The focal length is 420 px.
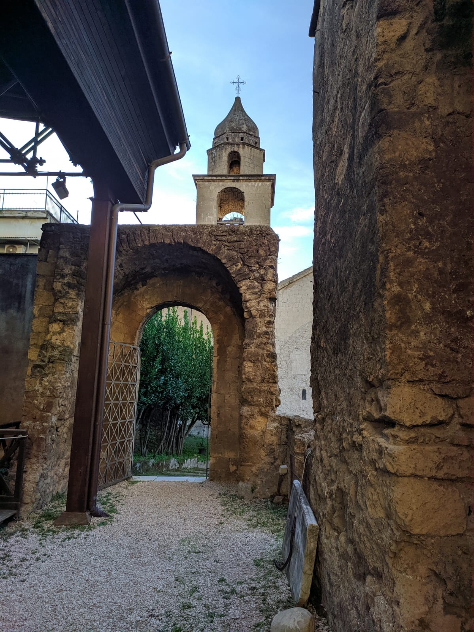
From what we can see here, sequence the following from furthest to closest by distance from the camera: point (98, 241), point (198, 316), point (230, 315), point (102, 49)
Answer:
point (198, 316) > point (230, 315) > point (98, 241) > point (102, 49)

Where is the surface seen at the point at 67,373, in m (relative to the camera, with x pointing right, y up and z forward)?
(-2.28, -0.78, 5.63)

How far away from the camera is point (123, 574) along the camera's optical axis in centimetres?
333

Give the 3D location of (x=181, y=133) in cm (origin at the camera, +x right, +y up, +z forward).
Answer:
(-86, 284, 650)

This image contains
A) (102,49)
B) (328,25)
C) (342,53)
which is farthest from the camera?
(102,49)

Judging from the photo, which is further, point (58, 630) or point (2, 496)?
point (2, 496)

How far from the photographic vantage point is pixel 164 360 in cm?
1325

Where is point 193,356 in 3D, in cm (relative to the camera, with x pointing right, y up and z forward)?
(-158, -148, 1536)

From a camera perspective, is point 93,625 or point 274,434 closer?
point 93,625

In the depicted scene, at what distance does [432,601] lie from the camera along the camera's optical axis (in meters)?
1.31

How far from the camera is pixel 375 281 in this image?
1.57m

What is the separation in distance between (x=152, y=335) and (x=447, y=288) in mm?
12184

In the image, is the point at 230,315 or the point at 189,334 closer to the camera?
the point at 230,315

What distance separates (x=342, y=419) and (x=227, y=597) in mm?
1671

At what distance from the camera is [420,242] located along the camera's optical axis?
1488 mm

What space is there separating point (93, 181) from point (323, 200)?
137 inches

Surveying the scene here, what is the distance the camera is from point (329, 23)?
2764mm

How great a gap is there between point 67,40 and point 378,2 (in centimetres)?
278

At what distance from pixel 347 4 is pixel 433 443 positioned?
224 centimetres

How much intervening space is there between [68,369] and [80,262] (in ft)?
4.89

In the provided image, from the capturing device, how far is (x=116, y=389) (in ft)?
22.1

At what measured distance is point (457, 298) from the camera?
1.44 m

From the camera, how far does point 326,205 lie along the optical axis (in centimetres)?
269
